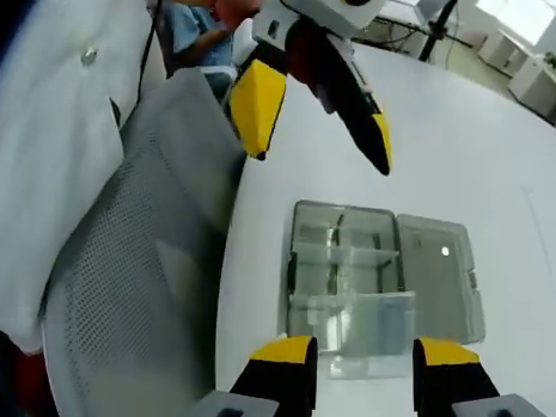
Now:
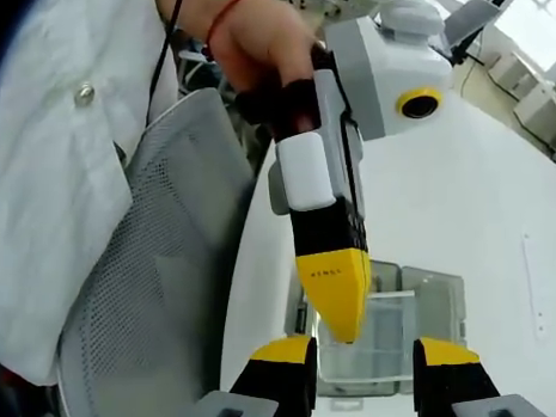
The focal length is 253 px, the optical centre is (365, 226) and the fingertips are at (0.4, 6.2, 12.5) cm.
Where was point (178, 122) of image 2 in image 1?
[167, 94]
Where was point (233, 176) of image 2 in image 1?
[223, 152]
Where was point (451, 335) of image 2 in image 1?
[461, 287]
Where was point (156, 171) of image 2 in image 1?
[147, 140]
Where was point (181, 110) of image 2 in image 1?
[168, 85]
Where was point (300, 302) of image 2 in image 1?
[290, 254]
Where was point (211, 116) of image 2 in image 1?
[196, 88]
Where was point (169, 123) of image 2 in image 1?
[158, 97]
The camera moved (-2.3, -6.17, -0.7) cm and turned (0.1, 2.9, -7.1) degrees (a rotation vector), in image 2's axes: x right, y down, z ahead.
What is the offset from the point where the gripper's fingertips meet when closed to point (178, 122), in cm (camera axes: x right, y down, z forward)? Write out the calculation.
Same point in image 1: (167, 94)
Lens distortion: too large to triangulate
Estimated depth ≈ 17.3 cm
Right of the camera ≈ -17.4 cm
Down from the camera ≈ -9.7 cm
Offset = (right, down, depth) - fingertips = (-17.4, -9.7, 17.3) - (0.4, 6.2, 12.5) = (-17.8, -15.9, 4.8) cm
Between the fingers? no
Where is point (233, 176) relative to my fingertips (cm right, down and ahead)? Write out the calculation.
Same point in image 1: (223, 152)
Lens distortion: too large to triangulate
Estimated depth ≈ 28.6 cm
Right of the camera ≈ -16.7 cm
Down from the camera ≈ -6.4 cm
Offset = (right, down, depth) - fingertips = (-16.7, -6.4, 28.6) - (0.4, 6.2, 12.5) = (-17.1, -12.6, 16.1) cm
Between the fingers? no
